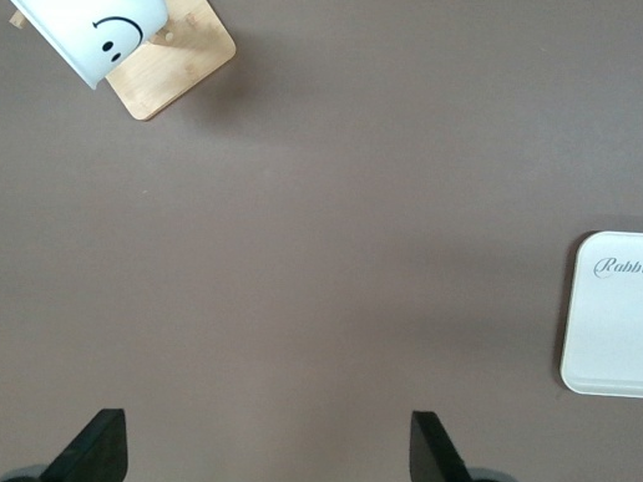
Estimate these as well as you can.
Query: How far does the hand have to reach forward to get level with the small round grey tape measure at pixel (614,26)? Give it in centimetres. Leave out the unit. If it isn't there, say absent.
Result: absent
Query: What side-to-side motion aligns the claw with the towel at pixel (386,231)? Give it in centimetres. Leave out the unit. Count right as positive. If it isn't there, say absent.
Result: absent
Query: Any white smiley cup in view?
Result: Yes.
